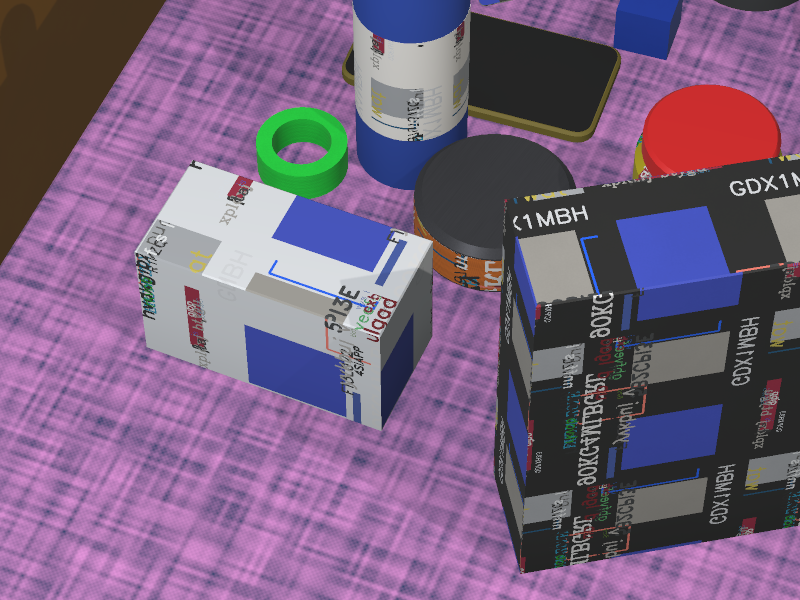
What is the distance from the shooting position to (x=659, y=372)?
3.948 feet

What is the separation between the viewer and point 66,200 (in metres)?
1.459

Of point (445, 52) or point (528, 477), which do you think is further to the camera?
point (445, 52)

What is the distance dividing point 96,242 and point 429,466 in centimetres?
22.6

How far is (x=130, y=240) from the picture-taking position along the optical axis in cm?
144.2

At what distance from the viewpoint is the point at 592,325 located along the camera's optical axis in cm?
116.5

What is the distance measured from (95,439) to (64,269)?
111 mm

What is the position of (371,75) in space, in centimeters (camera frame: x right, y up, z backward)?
(-1.5, 11.5, -140.3)

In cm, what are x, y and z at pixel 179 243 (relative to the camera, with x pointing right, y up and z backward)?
(-10.8, 2.8, -133.9)

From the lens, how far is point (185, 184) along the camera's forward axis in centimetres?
136.2

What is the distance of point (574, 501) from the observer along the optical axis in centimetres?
127.3

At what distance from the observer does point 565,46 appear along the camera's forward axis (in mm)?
1515

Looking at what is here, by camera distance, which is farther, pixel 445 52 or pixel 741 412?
pixel 445 52

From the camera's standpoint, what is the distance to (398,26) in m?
1.363

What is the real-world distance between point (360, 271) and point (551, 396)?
0.163m

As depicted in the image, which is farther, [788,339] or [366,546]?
[366,546]

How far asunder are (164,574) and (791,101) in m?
0.447
